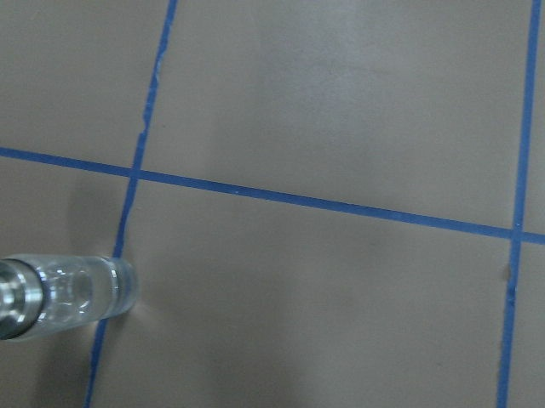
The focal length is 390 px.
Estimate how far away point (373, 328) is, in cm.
39.6
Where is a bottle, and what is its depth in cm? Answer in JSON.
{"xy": [52, 293], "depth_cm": 28.3}
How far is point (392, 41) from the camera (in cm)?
43.5
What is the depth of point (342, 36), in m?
0.438
